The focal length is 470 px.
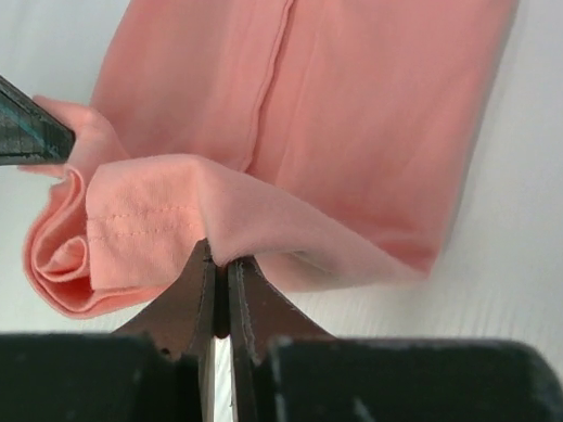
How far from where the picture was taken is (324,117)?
0.256m

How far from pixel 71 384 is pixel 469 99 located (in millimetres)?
240

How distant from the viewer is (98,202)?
0.481 feet

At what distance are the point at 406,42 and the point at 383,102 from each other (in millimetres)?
34

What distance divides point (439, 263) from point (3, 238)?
282 millimetres

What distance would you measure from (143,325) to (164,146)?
0.211m

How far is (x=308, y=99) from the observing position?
0.260 metres

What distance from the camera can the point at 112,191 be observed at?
147 mm

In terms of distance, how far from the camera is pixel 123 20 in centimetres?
30.7

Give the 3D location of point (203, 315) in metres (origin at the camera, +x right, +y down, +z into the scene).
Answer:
(-0.015, 0.019, 0.087)

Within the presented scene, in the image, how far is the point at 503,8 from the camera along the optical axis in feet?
0.783

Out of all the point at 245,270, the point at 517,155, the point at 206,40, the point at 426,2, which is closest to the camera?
the point at 245,270

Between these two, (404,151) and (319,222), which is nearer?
(319,222)

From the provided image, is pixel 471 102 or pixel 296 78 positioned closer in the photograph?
pixel 471 102

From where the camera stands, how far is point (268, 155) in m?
0.262

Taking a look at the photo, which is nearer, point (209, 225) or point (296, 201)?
point (209, 225)

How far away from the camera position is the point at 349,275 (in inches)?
6.79

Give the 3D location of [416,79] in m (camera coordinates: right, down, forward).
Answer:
(0.068, -0.067, 0.245)

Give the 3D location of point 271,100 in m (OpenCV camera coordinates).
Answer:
(-0.006, -0.063, 0.266)

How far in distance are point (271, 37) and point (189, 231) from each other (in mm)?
167

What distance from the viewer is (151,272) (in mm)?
147

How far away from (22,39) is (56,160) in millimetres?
212

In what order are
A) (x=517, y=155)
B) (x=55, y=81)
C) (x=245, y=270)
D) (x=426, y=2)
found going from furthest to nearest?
(x=55, y=81) → (x=426, y=2) → (x=517, y=155) → (x=245, y=270)
